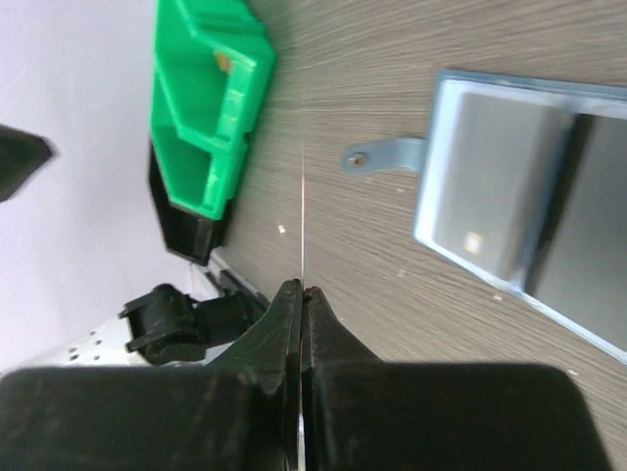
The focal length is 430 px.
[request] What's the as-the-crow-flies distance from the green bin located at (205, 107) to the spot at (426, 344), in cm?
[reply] About 35 centimetres, straight-line.
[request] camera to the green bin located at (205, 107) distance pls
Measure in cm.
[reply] It's roughly 48 centimetres from the lens.
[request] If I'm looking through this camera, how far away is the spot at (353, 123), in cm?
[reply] Looks like 32 centimetres.
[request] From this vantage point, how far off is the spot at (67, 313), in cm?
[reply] About 74 centimetres from the camera.
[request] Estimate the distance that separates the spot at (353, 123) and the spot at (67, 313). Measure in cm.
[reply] About 67 centimetres, straight-line.
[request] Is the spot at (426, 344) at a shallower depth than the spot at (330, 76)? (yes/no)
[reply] Yes.
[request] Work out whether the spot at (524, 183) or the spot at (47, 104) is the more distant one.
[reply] That's the spot at (47, 104).
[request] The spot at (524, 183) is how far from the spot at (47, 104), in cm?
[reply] About 69 centimetres, straight-line.
